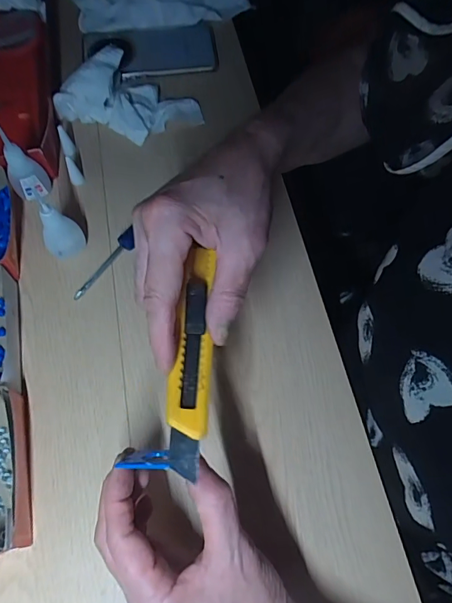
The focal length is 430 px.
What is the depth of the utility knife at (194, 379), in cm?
26.4
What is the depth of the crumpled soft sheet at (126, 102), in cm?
49.4
